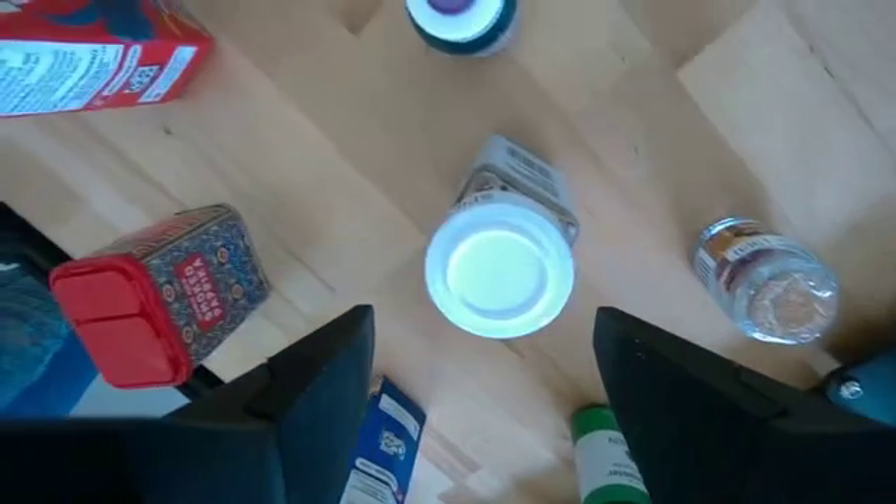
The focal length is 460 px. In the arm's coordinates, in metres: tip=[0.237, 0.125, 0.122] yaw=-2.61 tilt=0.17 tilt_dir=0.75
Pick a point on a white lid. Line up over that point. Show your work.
White lid: pixel (499, 254)
Going straight down, the gripper lands at: (498, 274)
Error right in the image ~ 0.000 m
Error up in the image ~ 0.006 m
Image right, in the arm's axes = (cos(yaw), sin(yaw)) = (cos(-2.61), sin(-2.61)) = (-0.862, -0.507)
Image up, in the arm's axes = (-sin(yaw), cos(yaw)) = (0.507, -0.862)
Move = error right * image right + error up * image up = 0.000 * (-0.862, -0.507) + 0.006 * (0.507, -0.862) = (0.003, -0.005) m
New position = tip + move = (0.237, 0.125) + (0.003, -0.005) = (0.240, 0.120) m
Length of the move = sqrt(0.003**2 + (-0.005)**2) = 0.006 m
Already lined up (within 0.02 m)? 0.006 < 0.02, so yes
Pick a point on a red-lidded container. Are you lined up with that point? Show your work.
Red-lidded container: pixel (165, 289)
Going straight down, the gripper lands at: (498, 274)
Error right in the image ~ -0.149 m
Error up in the image ~ -0.036 m
Image right, in the arm's axes = (cos(yaw), sin(yaw)) = (cos(-2.61), sin(-2.61)) = (-0.862, -0.507)
Image up, in the arm's axes = (-sin(yaw), cos(yaw)) = (0.507, -0.862)
Move = error right * image right + error up * image up = -0.149 * (-0.862, -0.507) + (-0.036) * (0.507, -0.862) = (0.110, 0.107) m
New position = tip + move = (0.237, 0.125) + (0.110, 0.107) = (0.347, 0.232) m
Length of the move = sqrt(0.110**2 + 0.107**2) = 0.153 m
Lined up (within 0.02 m)? 0.153 >= 0.02, so no
